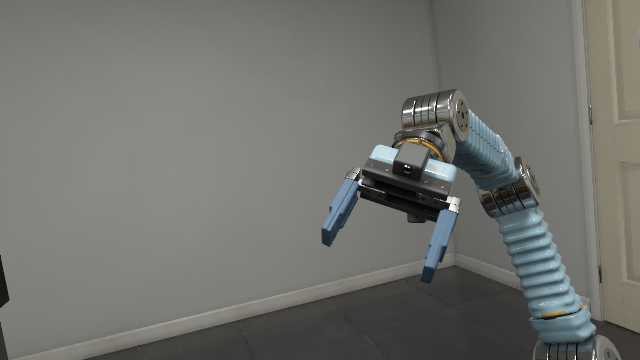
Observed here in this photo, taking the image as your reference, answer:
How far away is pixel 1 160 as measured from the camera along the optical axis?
2301 millimetres

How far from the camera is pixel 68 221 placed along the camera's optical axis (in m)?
2.42

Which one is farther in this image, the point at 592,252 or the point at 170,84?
the point at 170,84

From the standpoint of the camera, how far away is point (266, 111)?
9.042 feet

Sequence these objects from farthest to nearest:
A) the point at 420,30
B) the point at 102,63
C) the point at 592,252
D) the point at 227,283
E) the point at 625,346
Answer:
the point at 420,30 > the point at 227,283 > the point at 102,63 > the point at 592,252 > the point at 625,346

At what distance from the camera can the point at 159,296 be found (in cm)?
260.3

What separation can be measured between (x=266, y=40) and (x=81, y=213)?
5.028ft

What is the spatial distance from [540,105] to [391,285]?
153.0 cm

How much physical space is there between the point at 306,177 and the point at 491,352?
150.5 cm

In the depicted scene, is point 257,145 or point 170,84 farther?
point 257,145

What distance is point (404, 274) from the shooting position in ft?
10.31

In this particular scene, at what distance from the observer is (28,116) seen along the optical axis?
2.33m

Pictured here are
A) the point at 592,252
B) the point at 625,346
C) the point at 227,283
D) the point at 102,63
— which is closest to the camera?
the point at 625,346

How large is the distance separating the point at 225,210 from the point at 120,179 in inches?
25.27

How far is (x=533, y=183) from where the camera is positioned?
0.75 m

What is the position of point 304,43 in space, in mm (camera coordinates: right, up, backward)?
(-103, 909, -2814)

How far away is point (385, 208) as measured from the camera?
10.093 feet

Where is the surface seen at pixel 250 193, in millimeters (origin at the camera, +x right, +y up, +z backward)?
(-453, -88, -2751)

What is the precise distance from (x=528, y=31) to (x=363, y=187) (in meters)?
2.30

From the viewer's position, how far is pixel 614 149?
1974mm

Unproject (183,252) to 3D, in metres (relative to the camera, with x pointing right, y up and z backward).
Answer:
(-0.851, -0.452, -2.635)

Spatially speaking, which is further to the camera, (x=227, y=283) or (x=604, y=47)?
(x=227, y=283)

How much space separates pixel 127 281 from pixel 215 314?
1.881 feet
